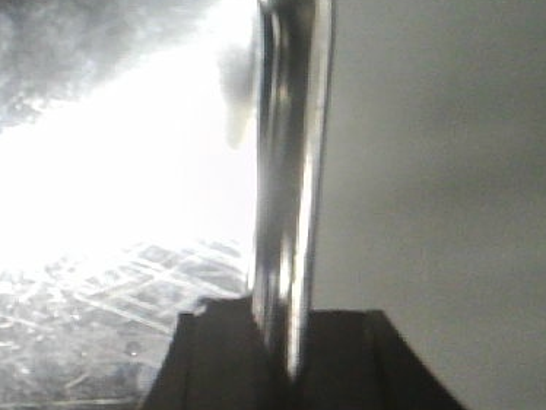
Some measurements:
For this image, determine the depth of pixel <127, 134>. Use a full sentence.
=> In this image, the depth of pixel <127, 134> is roughly 14.9 centimeters.
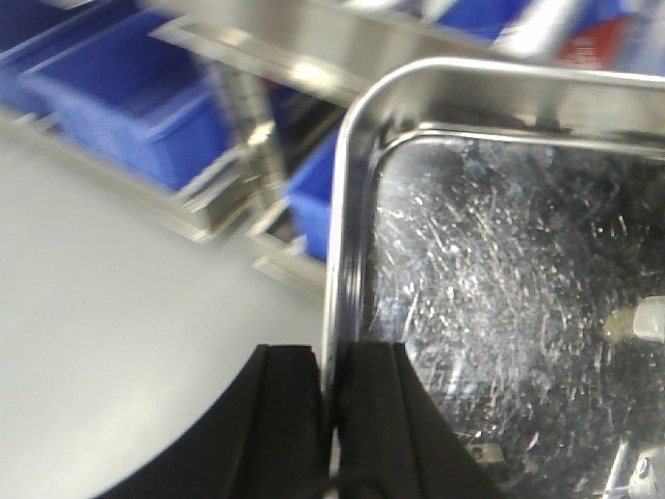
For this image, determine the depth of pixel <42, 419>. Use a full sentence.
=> In this image, the depth of pixel <42, 419> is roughly 102.2 centimeters.
